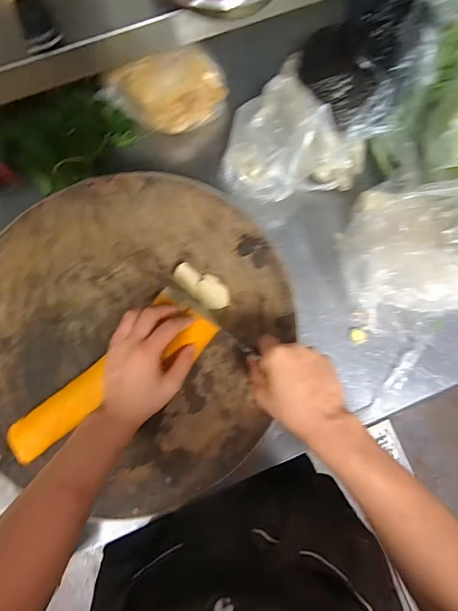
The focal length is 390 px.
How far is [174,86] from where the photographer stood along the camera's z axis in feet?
2.000

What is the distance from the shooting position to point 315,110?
0.547m

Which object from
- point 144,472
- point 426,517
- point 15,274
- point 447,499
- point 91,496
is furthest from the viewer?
point 447,499

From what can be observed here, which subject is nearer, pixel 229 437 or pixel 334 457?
pixel 334 457

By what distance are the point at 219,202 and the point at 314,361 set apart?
0.942 feet

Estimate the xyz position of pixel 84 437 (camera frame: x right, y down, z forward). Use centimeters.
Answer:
(-14.7, 13.4, 40.8)

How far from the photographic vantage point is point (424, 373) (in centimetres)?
59.6

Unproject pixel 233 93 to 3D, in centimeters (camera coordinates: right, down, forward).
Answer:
(0.8, -42.4, 75.3)

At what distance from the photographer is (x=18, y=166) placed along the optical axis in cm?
63.9

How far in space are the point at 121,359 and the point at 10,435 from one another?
0.179 m

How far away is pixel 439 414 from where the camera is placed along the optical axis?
126.2 centimetres

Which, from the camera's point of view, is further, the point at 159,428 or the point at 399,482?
the point at 159,428

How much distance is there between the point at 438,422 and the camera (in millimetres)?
1261

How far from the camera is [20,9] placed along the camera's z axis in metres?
0.366

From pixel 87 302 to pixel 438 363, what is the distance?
0.531m

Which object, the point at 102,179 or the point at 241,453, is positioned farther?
the point at 102,179

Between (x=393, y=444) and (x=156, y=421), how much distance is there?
3.264 feet

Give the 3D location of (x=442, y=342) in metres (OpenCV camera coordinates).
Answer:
(0.339, 0.058, 0.608)

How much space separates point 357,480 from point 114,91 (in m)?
0.645

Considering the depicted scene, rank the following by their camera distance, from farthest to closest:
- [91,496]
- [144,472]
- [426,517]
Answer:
[144,472] → [91,496] → [426,517]

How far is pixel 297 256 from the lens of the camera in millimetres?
652

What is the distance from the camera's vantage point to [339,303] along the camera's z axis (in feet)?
2.038

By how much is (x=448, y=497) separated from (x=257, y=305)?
1.107m
